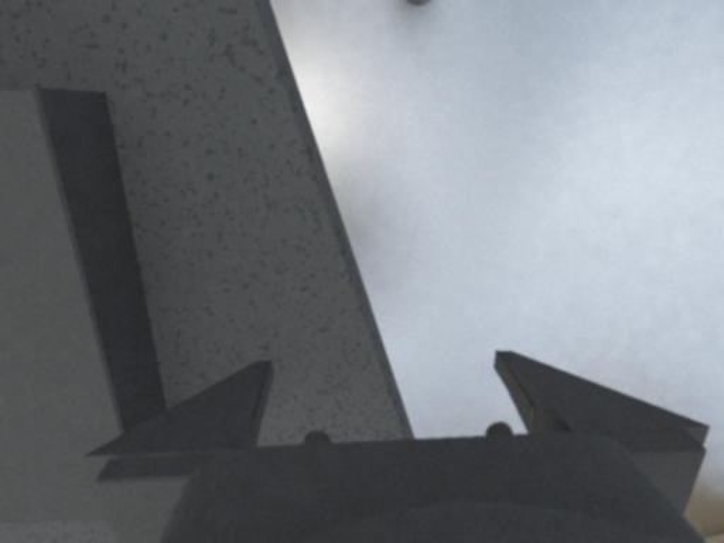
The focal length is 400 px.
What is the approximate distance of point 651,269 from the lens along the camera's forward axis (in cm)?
114.1

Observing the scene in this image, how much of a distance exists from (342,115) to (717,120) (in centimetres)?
92.5

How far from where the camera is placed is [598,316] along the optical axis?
119.1 cm

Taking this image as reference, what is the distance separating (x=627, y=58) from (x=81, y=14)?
1154mm

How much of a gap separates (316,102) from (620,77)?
0.715m

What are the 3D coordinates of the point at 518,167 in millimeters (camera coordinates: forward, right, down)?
(1012, 393, -261)

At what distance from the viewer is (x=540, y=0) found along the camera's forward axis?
2.880 ft

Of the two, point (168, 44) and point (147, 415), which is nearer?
point (168, 44)

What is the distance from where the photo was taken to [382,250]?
3.535 ft

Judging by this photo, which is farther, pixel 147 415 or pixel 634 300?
pixel 634 300

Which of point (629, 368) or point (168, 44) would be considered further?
point (629, 368)

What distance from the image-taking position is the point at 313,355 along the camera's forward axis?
0.151 m

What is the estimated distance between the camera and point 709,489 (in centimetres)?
150.5

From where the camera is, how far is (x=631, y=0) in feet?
2.910

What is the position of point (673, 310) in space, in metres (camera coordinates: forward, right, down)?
(1.197, 0.927, 0.116)

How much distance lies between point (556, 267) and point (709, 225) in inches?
16.63

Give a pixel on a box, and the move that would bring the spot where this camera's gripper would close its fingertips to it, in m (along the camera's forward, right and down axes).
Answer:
[65, 304], offset (-0.018, -0.086, -0.020)

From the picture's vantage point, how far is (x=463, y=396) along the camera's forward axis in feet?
4.192
